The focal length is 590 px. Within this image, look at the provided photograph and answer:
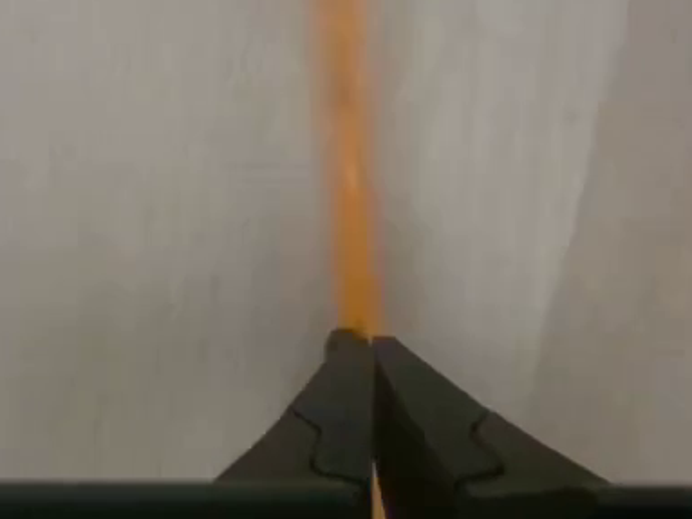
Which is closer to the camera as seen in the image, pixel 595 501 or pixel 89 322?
pixel 595 501

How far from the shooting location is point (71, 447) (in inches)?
4.54

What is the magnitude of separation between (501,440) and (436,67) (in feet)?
0.259

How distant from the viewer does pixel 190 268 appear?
0.385 ft

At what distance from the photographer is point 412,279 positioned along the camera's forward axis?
0.120 m

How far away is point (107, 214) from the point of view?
11.6cm

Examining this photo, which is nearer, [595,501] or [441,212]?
[595,501]

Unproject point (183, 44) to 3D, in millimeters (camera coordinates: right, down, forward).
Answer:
(-33, -43, 118)

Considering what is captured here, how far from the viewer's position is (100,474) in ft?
0.379

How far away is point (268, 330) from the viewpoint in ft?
0.388

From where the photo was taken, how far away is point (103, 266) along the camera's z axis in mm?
116

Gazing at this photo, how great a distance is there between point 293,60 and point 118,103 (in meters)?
0.036

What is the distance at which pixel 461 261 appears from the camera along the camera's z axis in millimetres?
121

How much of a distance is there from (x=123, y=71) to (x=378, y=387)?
8.1cm

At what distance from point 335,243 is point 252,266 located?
0.017 meters

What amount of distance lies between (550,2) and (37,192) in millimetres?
110

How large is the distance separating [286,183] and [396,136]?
24 mm

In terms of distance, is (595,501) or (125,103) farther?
(125,103)

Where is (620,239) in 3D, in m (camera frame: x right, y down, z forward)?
(0.055, -0.004, 0.123)

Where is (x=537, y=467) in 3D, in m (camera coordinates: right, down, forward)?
(0.020, 0.022, 0.063)

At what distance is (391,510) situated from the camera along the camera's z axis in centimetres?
8.5
